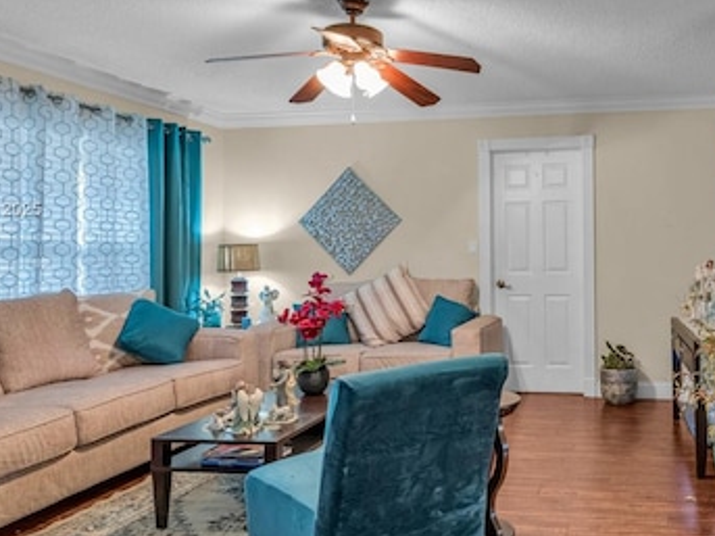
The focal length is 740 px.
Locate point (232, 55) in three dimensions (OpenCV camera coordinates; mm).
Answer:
(-779, -1352, 4721)

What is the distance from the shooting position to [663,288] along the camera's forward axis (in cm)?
583

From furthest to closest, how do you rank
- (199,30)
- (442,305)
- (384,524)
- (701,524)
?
(442,305)
(199,30)
(701,524)
(384,524)

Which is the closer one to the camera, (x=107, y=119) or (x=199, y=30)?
(x=199, y=30)

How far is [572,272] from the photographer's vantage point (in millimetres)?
6122

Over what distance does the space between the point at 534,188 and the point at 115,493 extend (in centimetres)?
393

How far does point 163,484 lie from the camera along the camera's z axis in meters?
3.39

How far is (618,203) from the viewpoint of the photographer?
5.92m

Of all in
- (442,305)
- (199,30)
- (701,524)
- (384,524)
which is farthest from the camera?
(442,305)

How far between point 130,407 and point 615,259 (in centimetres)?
388

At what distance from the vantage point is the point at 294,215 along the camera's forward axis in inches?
268

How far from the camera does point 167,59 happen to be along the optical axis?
483 cm

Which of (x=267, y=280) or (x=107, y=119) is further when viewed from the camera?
(x=267, y=280)

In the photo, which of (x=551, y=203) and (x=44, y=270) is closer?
(x=44, y=270)

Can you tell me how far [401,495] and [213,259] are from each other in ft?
15.7

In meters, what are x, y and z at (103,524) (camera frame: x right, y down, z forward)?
(-1.10, 1.12, 3.52)

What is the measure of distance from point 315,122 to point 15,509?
163 inches

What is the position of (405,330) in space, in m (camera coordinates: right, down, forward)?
(0.40, 0.49, 5.95)

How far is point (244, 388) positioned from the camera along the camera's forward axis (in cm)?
366

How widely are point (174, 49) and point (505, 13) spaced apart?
206 cm

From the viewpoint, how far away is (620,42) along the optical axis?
165 inches

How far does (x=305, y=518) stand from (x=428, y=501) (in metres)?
0.39

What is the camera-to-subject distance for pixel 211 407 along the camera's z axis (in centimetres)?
477
